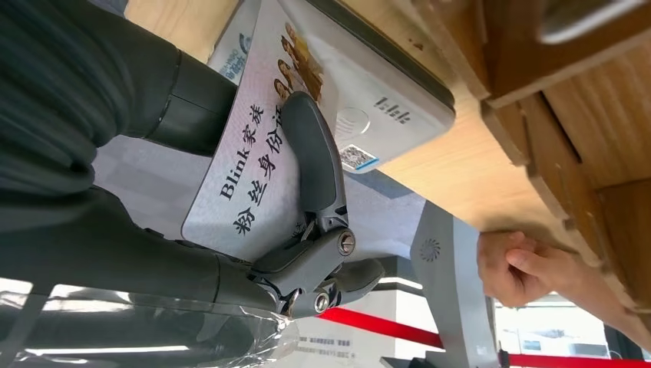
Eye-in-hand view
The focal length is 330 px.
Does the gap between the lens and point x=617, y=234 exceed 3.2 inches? Yes.
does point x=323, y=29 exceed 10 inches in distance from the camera No.
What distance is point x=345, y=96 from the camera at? Depth: 6.8 inches.
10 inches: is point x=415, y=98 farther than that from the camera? No.
